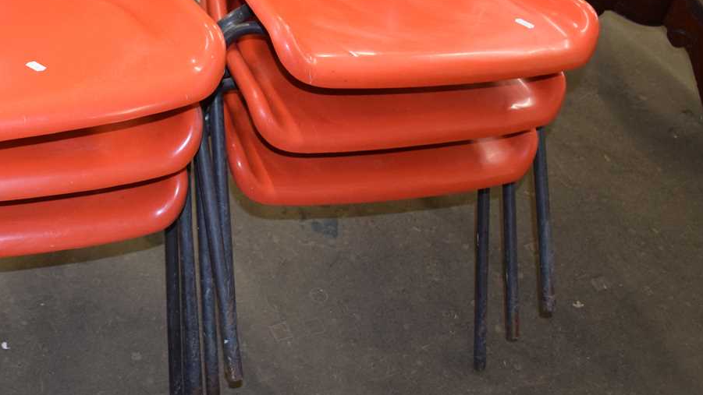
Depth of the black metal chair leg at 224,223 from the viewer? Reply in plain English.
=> Approximately 1.52 metres.
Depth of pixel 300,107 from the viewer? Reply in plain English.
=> Approximately 1.47 metres.
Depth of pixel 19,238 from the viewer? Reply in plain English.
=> Approximately 1.35 metres.
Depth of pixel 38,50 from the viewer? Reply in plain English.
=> Approximately 1.41 metres.
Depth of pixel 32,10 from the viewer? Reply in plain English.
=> Approximately 1.48 metres.
